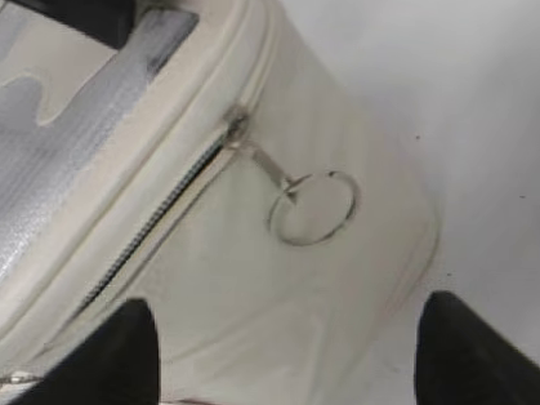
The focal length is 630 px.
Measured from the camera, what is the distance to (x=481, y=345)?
9.5 cm

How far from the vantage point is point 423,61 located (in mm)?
263

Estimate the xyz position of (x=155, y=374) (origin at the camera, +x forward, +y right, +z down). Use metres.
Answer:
(0.118, -0.021, 0.032)

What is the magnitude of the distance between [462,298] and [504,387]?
137mm

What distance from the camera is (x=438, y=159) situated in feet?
0.79

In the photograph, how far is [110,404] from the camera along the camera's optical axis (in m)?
0.09

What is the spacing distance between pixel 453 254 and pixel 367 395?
0.06 m

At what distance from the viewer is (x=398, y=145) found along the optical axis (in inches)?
9.94

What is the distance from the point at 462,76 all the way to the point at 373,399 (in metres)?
0.13

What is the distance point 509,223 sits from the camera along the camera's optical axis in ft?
0.71

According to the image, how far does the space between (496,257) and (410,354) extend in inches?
1.75

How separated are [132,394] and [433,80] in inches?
7.63

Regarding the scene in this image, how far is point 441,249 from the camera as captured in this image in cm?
22.6

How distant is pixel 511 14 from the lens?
0.25 m

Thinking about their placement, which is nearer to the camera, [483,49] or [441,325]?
[441,325]

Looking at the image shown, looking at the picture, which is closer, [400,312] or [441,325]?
[441,325]

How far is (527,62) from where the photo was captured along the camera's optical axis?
237 millimetres

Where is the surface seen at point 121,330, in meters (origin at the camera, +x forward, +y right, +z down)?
(0.102, -0.024, 0.021)

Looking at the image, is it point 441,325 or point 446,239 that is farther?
point 446,239

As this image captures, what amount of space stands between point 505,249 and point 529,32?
8.8 cm

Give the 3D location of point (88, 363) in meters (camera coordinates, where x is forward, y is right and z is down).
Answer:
(0.093, -0.026, 0.023)
